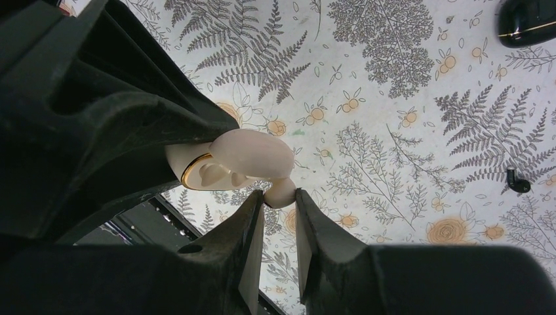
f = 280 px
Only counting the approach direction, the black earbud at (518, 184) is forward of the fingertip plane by 0.091 metres.
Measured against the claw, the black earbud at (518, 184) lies right.
